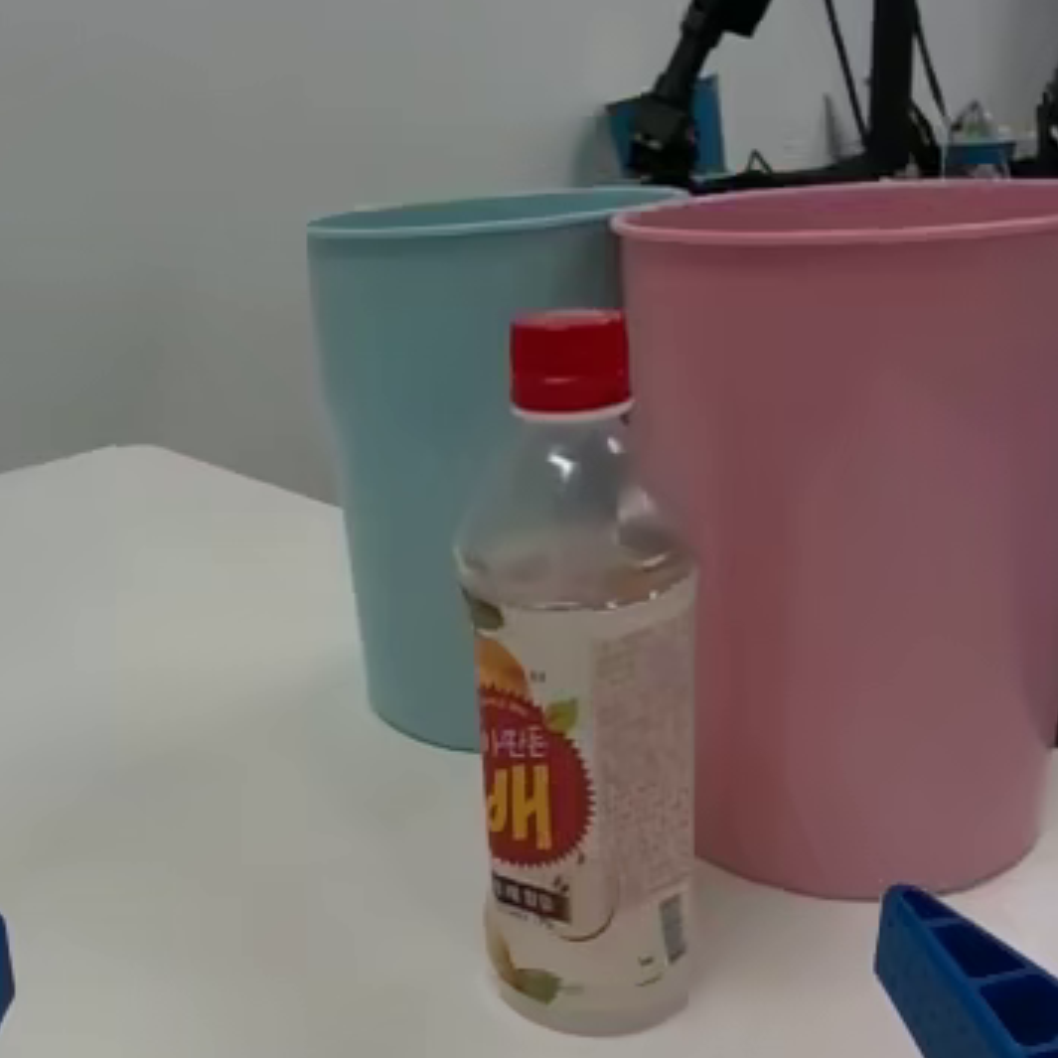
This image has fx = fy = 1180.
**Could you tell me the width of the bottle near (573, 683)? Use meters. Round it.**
Maybe 0.06 m.

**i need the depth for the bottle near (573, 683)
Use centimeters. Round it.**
I'd estimate 31 cm.

